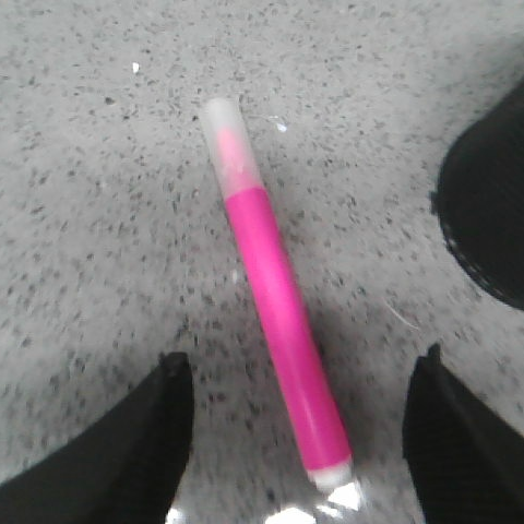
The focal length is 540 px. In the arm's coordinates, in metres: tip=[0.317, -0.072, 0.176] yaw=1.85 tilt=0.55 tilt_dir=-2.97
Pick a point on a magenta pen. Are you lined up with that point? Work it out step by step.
Magenta pen: at (320, 433)
Where the gripper would land: (286, 377)
Gap right in the picture ≈ 0.011 m
Gap up in the picture ≈ -0.017 m
Picture right, in the arm's axes = (cos(yaw), sin(yaw)) = (cos(1.85), sin(1.85)) = (-0.276, 0.961)
Picture up, in the arm's axes = (-sin(yaw), cos(yaw)) = (-0.961, -0.276)
Move = gap right · picture right + gap up · picture up = 0.011 · (-0.276, 0.961) + (-0.017) · (-0.961, -0.276) = (0.013, 0.015) m
New position = tip + move = (0.317, -0.072) + (0.013, 0.015) = (0.330, -0.057) m
Length of the move = √(0.013² + 0.015²) = 0.01985 m
Lined up (within 0.02 m)? 0.01985 < 0.02, so yes
